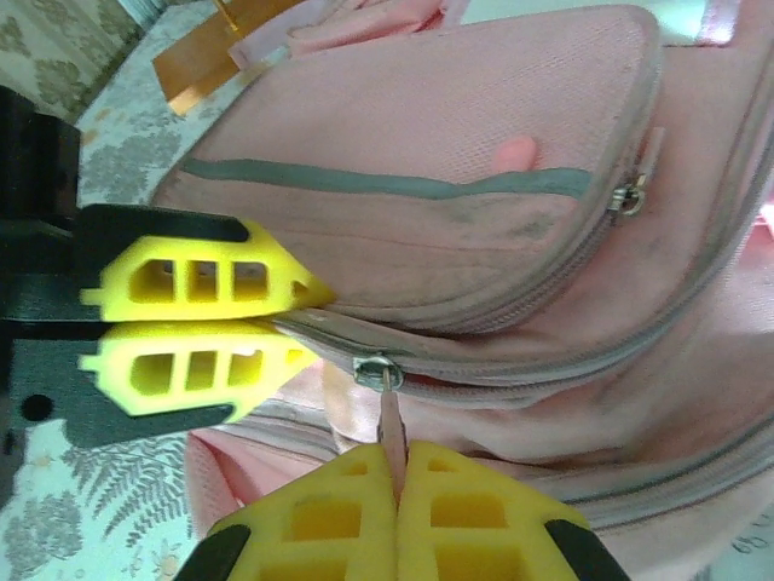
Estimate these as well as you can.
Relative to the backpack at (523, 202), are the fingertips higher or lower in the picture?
Lower
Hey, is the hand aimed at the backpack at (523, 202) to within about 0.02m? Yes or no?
No
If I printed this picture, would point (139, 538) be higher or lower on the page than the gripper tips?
Lower
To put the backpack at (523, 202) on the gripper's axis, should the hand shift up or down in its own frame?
up
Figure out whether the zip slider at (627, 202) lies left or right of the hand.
right
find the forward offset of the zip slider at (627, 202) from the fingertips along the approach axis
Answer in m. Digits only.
0.059
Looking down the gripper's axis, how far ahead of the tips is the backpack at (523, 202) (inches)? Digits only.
2.4
